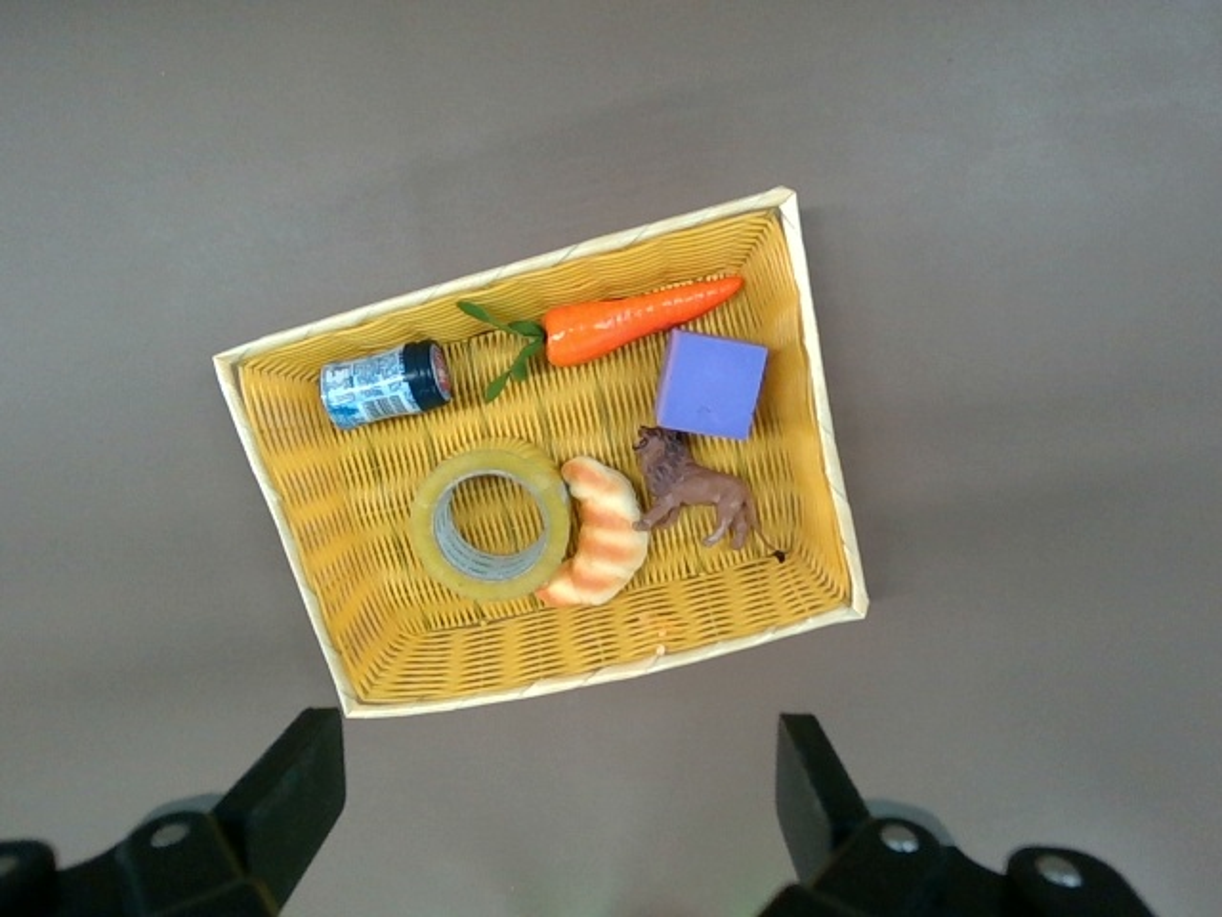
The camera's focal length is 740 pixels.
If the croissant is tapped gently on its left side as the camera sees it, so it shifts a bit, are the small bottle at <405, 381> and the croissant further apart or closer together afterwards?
further apart
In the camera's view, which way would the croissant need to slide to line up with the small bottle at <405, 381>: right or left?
left
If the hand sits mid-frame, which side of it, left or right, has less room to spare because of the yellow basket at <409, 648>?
left
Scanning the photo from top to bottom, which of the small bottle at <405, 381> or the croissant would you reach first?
the small bottle
